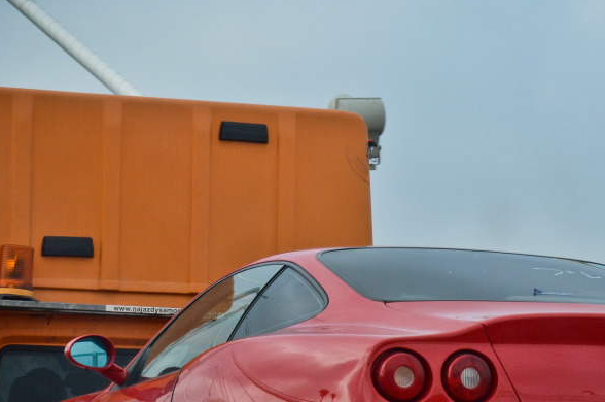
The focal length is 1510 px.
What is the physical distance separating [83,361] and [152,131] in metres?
2.77

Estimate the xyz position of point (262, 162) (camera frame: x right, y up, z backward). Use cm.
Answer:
(-22, 21, -850)

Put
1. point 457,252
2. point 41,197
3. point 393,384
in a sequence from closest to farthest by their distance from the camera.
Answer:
point 393,384, point 457,252, point 41,197

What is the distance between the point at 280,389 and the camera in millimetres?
4313

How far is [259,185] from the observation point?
8.46m

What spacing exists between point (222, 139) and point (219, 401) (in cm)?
400

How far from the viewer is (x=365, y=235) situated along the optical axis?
8646mm

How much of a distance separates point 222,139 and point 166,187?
1.39 ft

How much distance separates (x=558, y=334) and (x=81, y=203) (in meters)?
4.62

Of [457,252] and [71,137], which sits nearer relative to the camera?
[457,252]

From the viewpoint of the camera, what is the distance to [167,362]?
566 centimetres

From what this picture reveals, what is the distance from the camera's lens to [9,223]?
809cm

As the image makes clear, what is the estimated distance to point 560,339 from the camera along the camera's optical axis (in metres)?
4.10

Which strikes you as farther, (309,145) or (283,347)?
(309,145)

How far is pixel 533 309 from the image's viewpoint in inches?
177

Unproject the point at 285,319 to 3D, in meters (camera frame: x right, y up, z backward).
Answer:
(-0.05, -0.38, -4.84)

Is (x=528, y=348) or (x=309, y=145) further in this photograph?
(x=309, y=145)

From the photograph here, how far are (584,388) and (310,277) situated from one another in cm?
120

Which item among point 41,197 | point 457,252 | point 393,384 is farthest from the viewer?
point 41,197

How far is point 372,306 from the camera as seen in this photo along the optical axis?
4.52m

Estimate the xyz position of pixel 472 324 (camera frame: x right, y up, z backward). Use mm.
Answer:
(467, -337, -4118)

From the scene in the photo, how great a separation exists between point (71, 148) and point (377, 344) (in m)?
4.55

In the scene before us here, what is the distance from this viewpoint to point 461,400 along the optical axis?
4.00 m
